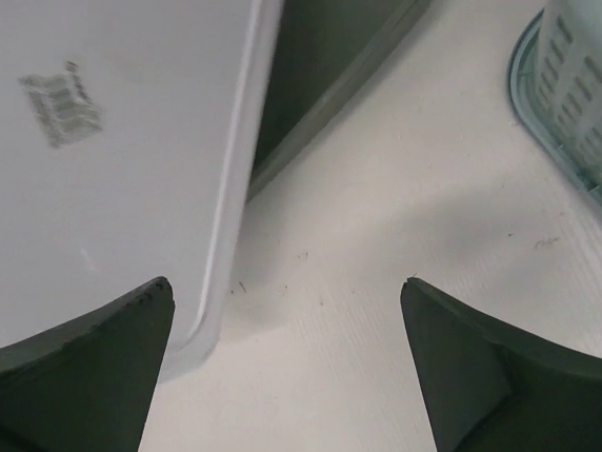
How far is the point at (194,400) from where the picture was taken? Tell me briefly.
It's roughly 19.5 inches from the lens.
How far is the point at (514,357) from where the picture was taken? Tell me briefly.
It's roughly 3.0 inches from the lens.
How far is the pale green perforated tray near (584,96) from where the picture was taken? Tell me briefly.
It's roughly 7.7 inches from the lens.
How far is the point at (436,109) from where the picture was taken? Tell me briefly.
It's roughly 13.7 inches from the lens.
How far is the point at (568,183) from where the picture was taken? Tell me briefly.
It's roughly 11.8 inches from the lens.
